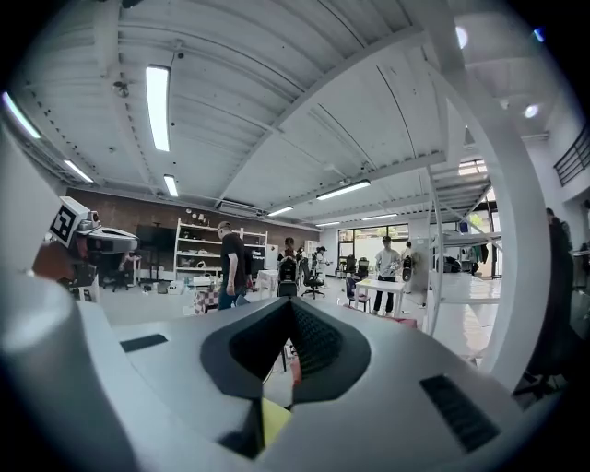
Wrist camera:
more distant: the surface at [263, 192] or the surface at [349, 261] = surface at [349, 261]
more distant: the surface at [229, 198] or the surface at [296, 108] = surface at [229, 198]
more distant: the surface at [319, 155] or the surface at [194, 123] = surface at [319, 155]
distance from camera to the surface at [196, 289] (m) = 1.74
